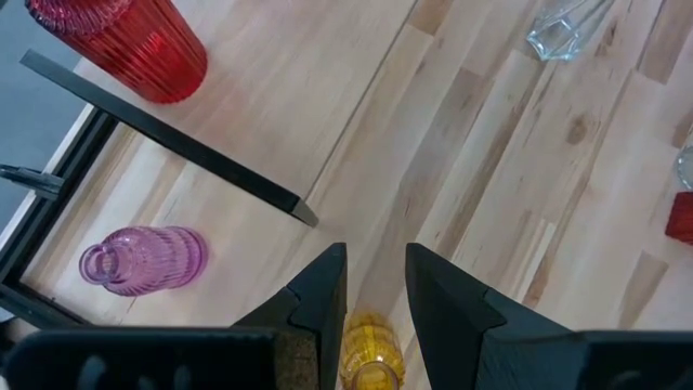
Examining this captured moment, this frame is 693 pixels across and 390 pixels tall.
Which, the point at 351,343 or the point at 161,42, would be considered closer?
the point at 161,42

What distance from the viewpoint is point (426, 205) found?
0.390 meters

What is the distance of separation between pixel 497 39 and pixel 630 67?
0.523 ft

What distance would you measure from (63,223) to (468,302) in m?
0.469

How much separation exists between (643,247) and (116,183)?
0.593 metres

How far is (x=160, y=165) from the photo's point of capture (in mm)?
397

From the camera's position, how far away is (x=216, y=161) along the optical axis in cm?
21.4

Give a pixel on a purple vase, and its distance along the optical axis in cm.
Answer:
(143, 260), 28.7 cm

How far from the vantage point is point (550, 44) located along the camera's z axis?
413 millimetres

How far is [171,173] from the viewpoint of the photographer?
395mm

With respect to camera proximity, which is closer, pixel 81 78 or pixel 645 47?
pixel 81 78

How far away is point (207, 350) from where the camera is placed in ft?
0.113

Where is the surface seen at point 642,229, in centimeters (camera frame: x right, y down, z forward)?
(32.6, 3.4, 38.5)

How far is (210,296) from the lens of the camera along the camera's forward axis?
0.379m

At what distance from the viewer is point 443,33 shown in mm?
415

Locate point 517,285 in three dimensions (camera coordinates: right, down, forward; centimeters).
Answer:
(18.3, 9.5, 37.8)

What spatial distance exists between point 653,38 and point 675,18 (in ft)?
0.120

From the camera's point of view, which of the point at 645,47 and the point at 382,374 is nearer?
the point at 382,374
